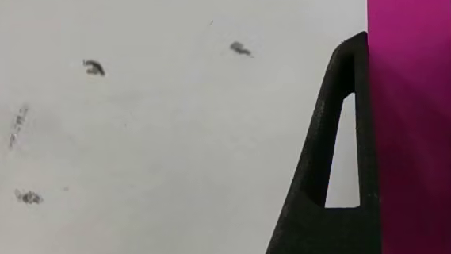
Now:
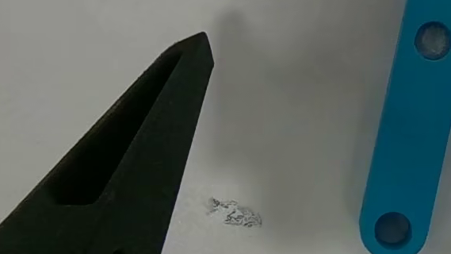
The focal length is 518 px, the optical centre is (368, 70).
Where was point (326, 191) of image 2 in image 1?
out of view
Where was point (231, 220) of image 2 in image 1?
out of view
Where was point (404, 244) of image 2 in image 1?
out of view
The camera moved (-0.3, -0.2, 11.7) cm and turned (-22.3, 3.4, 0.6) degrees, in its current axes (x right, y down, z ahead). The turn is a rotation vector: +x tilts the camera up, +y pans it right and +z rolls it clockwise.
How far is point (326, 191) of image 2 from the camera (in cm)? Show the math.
Match in image 1: out of view, so can't triangulate
Depth by eye: about 14.1 cm
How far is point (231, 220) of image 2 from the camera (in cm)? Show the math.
Match in image 1: out of view, so can't triangulate
Depth by eye: about 14.2 cm
